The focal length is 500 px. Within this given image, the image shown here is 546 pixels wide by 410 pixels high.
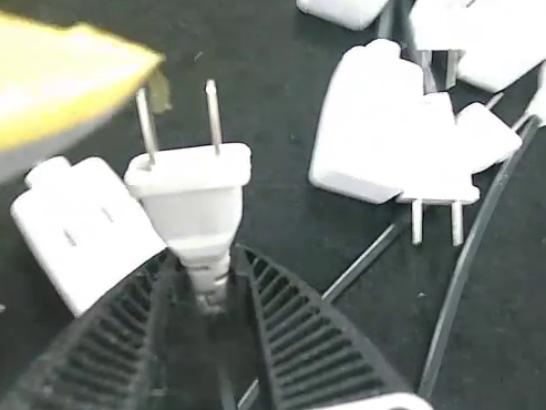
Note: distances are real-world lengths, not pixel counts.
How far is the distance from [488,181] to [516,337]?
0.187 ft

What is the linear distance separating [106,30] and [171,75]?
2.7 centimetres

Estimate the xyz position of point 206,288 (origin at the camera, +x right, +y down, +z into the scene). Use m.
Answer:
(-0.016, 0.020, 0.122)

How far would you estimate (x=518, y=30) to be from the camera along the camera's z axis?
0.190m

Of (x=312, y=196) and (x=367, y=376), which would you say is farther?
(x=312, y=196)

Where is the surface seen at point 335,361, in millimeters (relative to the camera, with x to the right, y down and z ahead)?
(11, 28, 90)

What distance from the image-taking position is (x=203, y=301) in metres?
0.124

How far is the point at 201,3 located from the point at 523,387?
17.6cm

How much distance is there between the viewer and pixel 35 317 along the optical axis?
5.69 inches

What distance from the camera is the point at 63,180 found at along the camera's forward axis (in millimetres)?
136

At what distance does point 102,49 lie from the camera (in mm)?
65

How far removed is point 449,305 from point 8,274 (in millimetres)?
142

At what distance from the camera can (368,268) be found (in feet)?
0.575

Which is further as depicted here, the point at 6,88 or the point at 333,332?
the point at 333,332

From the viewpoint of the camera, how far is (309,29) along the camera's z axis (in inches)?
7.50

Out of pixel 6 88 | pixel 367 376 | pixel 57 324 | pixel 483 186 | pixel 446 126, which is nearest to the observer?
pixel 6 88

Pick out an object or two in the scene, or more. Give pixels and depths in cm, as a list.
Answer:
- white two-prong plug (189, 187): 10.7 cm
- white outlet socket (81, 232): 13.3 cm

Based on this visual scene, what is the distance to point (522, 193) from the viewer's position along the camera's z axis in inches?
7.84
